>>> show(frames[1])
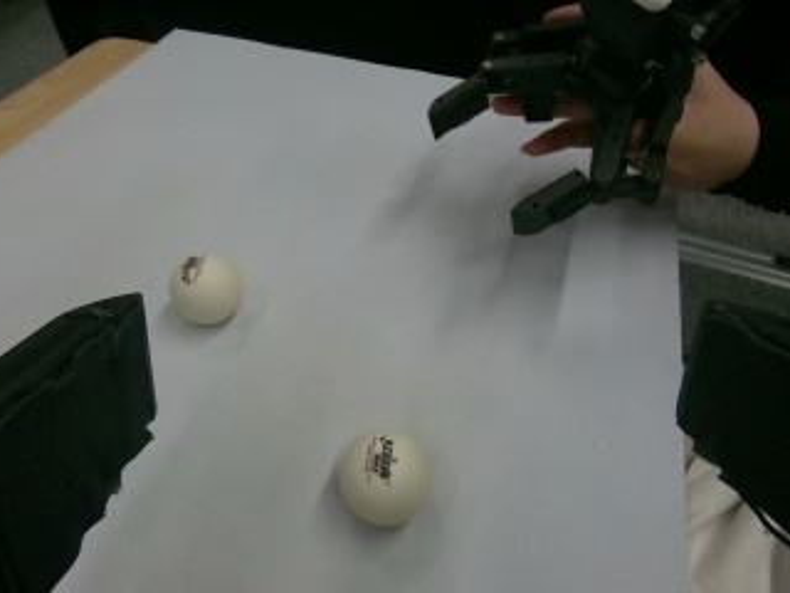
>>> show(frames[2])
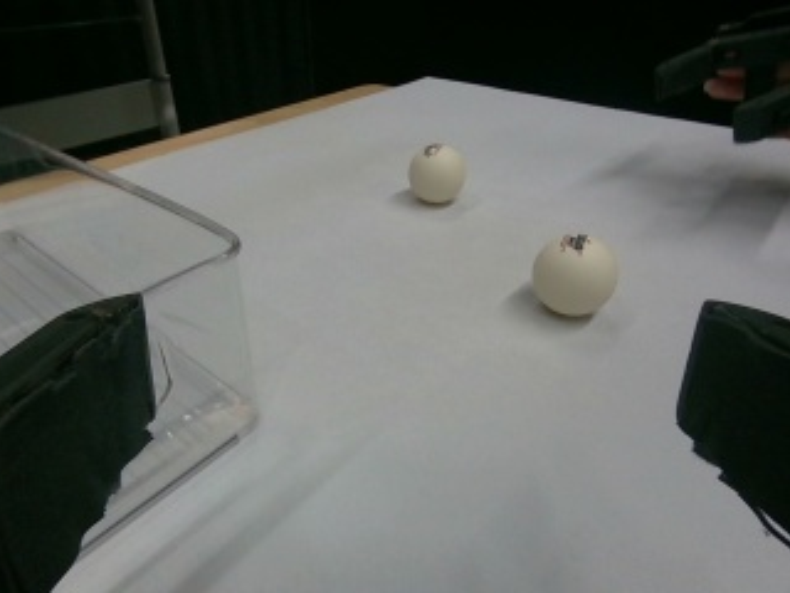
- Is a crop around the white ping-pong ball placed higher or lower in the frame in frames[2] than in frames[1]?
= higher
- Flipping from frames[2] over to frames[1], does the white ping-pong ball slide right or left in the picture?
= left
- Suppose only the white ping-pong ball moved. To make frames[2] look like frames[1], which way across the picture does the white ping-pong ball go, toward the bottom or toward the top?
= toward the bottom
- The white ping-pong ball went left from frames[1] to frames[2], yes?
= no
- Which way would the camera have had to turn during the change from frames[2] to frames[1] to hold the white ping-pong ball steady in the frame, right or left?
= left
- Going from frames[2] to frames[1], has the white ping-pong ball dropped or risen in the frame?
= dropped
